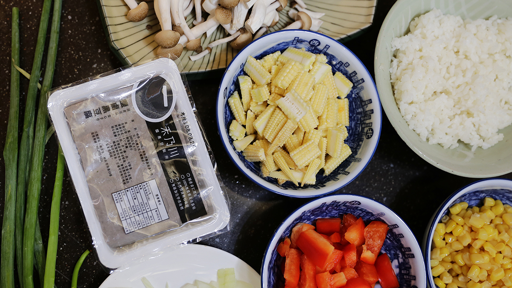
<question>Report the depth value at the sliced baby corn at 245,90. In mm, please. Return JSON.</question>
<answer>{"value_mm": 268}</answer>
<question>Distance, the sliced baby corn at 245,90 to the packaged food item at 138,162 (mm)? Return JSON.</question>
<answer>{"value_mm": 90}</answer>
<question>the packaged food item at 138,162, width
In mm, please. Return JSON.</question>
<answer>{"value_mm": 96}</answer>
